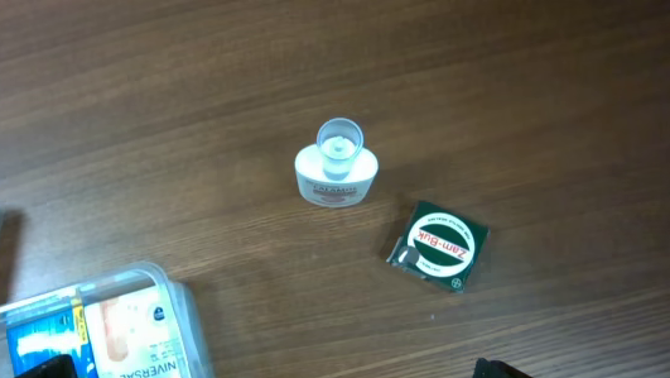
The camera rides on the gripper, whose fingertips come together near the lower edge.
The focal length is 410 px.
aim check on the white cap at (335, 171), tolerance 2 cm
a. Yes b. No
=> b.
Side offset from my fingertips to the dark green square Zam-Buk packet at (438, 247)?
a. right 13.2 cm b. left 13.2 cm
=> a.
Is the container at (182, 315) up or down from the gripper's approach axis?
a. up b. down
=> b.
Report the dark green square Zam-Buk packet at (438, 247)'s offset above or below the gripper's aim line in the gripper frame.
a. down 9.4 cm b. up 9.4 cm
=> a.
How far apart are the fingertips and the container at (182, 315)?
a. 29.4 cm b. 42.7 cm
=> a.
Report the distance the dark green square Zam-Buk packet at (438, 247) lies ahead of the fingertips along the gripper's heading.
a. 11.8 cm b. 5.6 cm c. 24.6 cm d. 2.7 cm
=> c.
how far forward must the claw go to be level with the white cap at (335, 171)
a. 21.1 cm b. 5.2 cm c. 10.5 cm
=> a.
